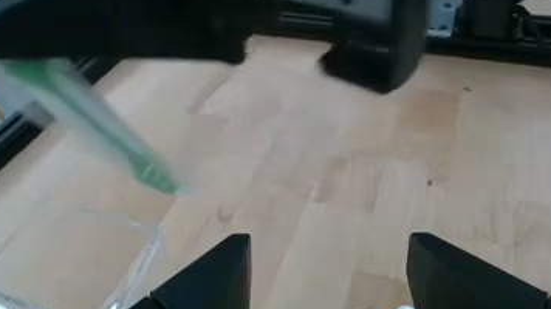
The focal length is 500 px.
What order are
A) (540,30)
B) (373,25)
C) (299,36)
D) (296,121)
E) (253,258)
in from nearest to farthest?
1. (373,25)
2. (253,258)
3. (296,121)
4. (540,30)
5. (299,36)

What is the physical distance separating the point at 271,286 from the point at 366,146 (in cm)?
14.9

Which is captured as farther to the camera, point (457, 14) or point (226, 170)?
point (457, 14)

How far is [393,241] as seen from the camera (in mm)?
325

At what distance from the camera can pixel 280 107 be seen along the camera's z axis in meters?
0.448

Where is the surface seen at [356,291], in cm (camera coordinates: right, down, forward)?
(4.9, 8.2, 29.9)

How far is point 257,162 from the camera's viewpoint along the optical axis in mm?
393

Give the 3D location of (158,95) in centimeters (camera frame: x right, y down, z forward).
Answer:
(-11.1, -5.6, 47.7)

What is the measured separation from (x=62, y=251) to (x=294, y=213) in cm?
16.0

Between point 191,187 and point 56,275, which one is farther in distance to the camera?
point 191,187

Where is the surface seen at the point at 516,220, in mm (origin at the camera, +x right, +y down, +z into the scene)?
(160, 44, 331)

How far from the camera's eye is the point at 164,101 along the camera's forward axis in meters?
0.469

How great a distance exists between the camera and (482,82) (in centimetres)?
45.6

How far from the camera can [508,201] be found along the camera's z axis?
345 millimetres

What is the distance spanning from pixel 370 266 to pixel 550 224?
12.5 cm

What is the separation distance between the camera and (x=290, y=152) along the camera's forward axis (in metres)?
0.400

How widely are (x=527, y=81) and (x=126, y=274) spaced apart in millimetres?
379

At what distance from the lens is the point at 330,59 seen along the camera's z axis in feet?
0.530

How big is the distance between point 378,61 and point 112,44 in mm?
79

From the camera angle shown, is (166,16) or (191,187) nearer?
(166,16)

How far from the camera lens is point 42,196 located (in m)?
0.381

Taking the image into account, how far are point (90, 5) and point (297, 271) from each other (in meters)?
0.216

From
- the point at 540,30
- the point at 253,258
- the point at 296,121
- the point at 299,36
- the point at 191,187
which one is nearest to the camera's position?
the point at 253,258
